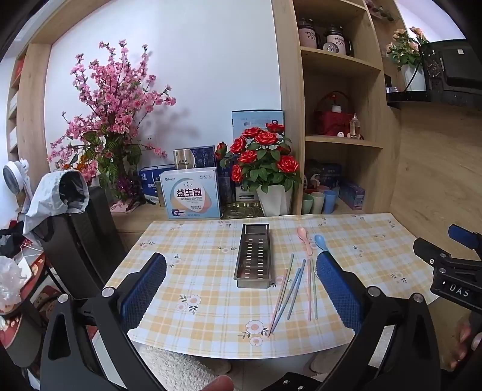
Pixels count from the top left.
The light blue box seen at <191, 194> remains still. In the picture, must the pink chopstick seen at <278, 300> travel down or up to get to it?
up
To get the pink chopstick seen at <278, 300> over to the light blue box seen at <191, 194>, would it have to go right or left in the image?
left
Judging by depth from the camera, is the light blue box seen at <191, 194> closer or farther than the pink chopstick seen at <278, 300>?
farther
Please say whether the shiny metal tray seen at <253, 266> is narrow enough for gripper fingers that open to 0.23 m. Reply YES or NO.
YES
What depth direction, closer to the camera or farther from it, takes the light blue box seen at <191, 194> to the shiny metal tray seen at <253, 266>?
closer
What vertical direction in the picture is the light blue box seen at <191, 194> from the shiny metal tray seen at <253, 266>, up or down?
up
